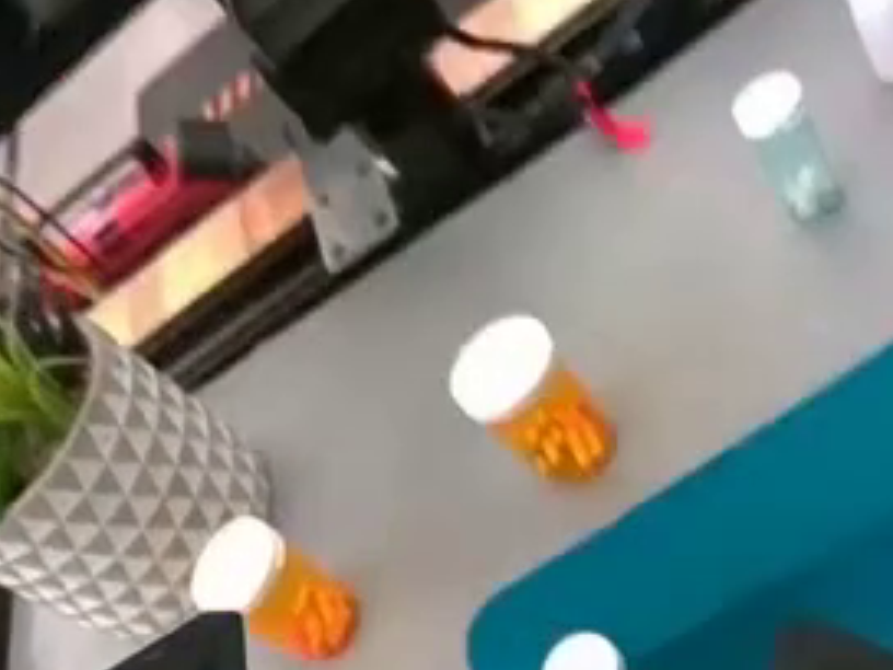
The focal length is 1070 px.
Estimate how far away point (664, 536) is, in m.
0.35
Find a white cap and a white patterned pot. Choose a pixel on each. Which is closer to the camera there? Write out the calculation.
White cap: at (507, 359), depth ≈ 41.5 cm
White patterned pot: at (155, 474), depth ≈ 48.9 cm
Depths: 41.5 < 48.9
Closer: white cap
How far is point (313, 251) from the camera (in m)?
0.63
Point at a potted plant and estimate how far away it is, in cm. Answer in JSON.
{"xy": [67, 468], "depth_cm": 45.6}
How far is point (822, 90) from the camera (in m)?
0.47
